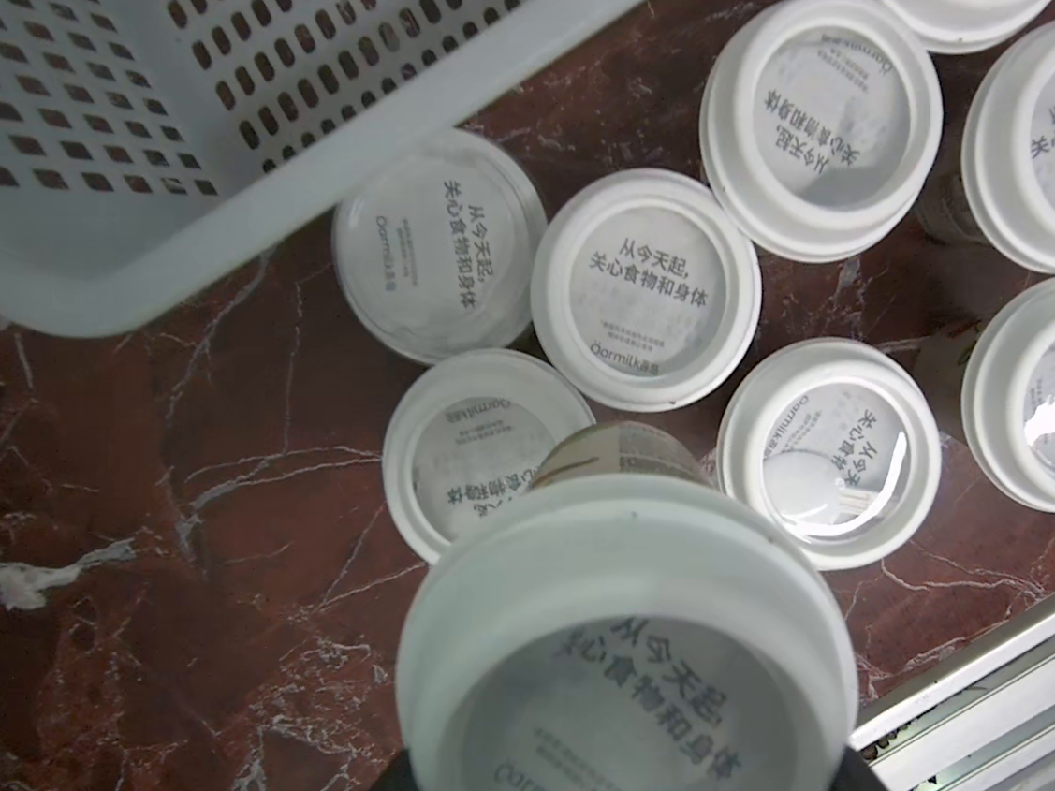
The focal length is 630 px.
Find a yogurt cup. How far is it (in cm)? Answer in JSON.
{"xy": [439, 233], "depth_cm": 20.9}
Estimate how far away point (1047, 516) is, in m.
0.287
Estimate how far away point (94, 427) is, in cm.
27.2
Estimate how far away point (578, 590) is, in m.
0.080
